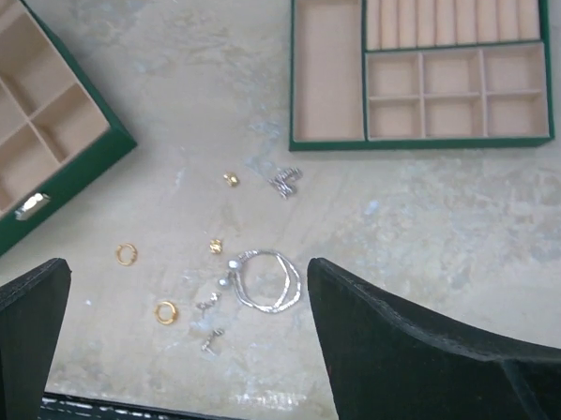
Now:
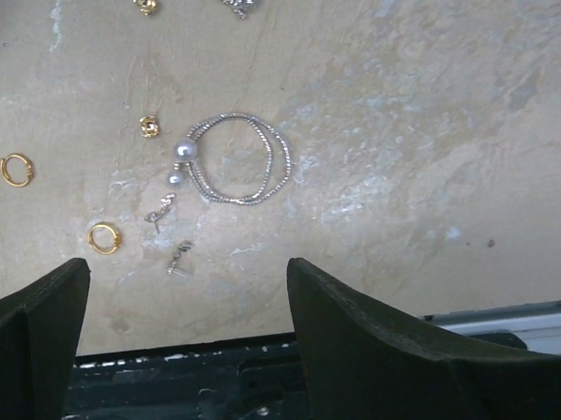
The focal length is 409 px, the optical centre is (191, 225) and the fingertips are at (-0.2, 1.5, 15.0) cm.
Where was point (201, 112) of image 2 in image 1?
[249, 245]
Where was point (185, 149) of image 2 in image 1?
[234, 263]
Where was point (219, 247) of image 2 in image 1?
[241, 339]
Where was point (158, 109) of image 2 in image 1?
[223, 237]
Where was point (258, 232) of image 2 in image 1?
[271, 335]
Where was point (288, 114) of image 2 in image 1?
[303, 259]
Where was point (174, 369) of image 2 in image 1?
out of view
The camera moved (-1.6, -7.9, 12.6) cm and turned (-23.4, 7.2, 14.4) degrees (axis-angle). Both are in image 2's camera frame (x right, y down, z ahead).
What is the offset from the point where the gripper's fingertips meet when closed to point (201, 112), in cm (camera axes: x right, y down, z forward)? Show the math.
Match in image 1: (249, 245)
Lens distortion: small
Corrected for the turn = (249, 245) rotated by (23.4, -7.2, -14.4) degrees = (181, 64)
Parallax in y = 64 - 112 = -48 px
Pixels from centre = 64 - 225 = -161 px
Depth = (focal length × move down - pixels from centre × move ahead) / parallax = (409 × (-7.9) - (-161) × 12.6) / (-48) = (-3231.1 - (-2028.6)) / (-48) = -1202.5 / (-48) = 25.1 cm
Right of the camera = (x - centre x) × depth / focal length = (201 - 191) × 25.1 / 409 = 0.6 cm
Down from the camera = (y - centre y) × depth / focal length = (112 - 225) × 25.1 / 409 = -6.9 cm
Offset = (right, down, depth) - fingertips = (0.6, -6.9, 25.1) - (-0.2, 1.5, 15.0) = (0.8, -8.4, 10.1) cm
Is that point where the fingertips would close? no
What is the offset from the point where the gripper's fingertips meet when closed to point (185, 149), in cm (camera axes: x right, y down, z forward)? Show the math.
Match in image 1: (234, 263)
Lens distortion: small
Corrected for the turn = (234, 263) rotated by (23.4, -7.2, -14.4) degrees = (170, 87)
Parallax in y = 87 - 149 = -62 px
Pixels from centre = 87 - 225 = -138 px
Depth = (focal length × move down - pixels from centre × move ahead) / parallax = (409 × (-7.9) - (-138) × 12.6) / (-62) = (-3231.1 - (-1738.8)) / (-62) = -1492.3 / (-62) = 24.1 cm
Right of the camera = (x - centre x) × depth / focal length = (185 - 191) × 24.1 / 409 = -0.4 cm
Down from the camera = (y - centre y) × depth / focal length = (149 - 225) × 24.1 / 409 = -4.5 cm
Offset = (right, down, depth) - fingertips = (-0.4, -4.5, 24.1) - (-0.2, 1.5, 15.0) = (-0.2, -6.0, 9.1) cm
Is that point where the fingertips would close? no
